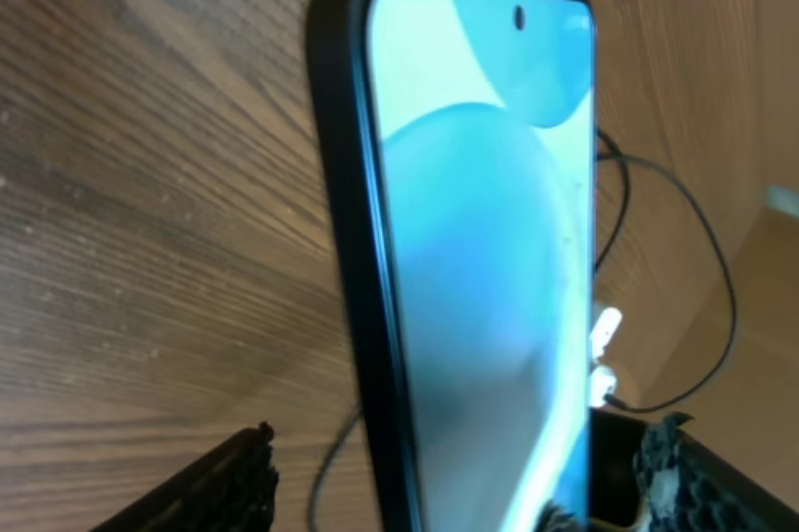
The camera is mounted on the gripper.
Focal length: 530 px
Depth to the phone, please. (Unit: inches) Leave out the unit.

2.6

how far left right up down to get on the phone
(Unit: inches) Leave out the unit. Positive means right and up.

0.1, 2.6

